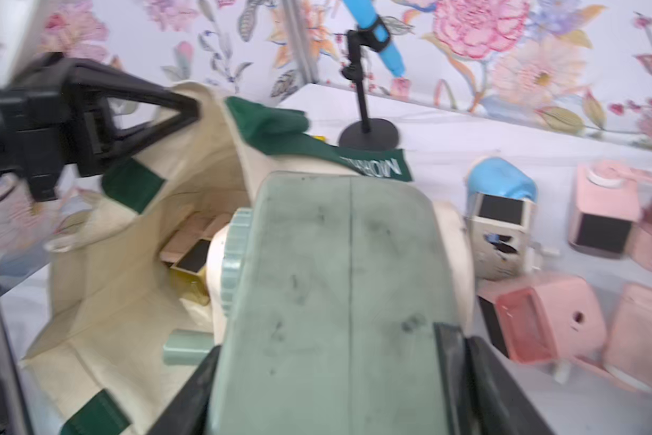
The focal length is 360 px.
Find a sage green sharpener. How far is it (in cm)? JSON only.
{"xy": [328, 424], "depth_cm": 6.7}
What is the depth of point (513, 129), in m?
0.59
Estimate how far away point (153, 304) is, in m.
0.42
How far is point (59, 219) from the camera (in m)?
0.66
